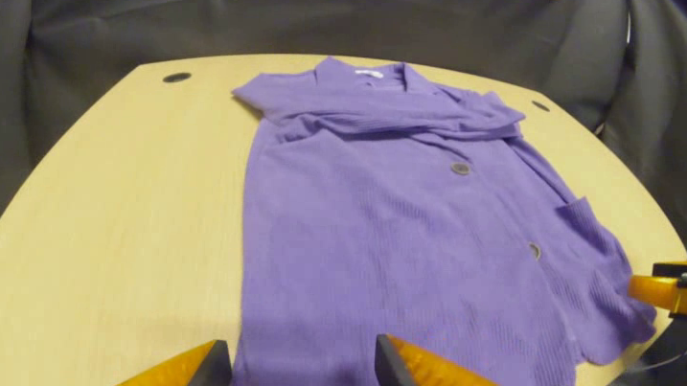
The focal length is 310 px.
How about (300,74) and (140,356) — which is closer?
(140,356)

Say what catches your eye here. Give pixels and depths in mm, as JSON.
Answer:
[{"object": "purple buttoned garment", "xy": [401, 247], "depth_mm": 254}, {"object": "wooden table", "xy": [114, 229], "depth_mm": 231}]

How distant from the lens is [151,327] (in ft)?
0.555

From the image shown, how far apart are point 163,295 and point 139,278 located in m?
0.030

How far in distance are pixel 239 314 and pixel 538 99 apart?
39.41 inches

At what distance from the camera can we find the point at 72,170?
0.282 meters

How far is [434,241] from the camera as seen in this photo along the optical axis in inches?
10.37

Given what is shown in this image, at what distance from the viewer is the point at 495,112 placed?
1.465 ft

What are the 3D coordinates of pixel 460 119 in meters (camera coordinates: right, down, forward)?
(0.179, -0.128, 0.431)

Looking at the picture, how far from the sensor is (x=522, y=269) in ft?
0.810

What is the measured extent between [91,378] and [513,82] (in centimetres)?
116.9

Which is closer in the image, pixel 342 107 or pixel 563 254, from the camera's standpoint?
pixel 563 254

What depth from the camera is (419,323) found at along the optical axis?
0.201 m

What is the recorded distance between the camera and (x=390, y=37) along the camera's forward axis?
2.325ft

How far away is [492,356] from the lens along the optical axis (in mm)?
180

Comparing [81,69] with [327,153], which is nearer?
[327,153]

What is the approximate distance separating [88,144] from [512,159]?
62.0 centimetres

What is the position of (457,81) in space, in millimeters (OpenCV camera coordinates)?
(299, -325, 705)
